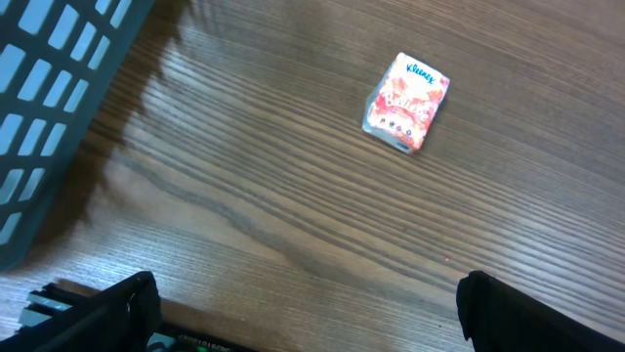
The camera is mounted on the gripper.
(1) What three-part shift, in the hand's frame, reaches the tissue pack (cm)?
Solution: right 8.2 centimetres, up 0.8 centimetres, forward 20.7 centimetres
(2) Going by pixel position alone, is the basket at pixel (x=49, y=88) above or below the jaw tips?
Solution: above
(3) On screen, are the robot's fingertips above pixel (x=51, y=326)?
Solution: yes
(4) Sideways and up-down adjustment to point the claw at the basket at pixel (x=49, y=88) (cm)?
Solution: left 17.1 centimetres, up 3.4 centimetres
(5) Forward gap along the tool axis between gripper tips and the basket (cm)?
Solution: approximately 13.6 centimetres
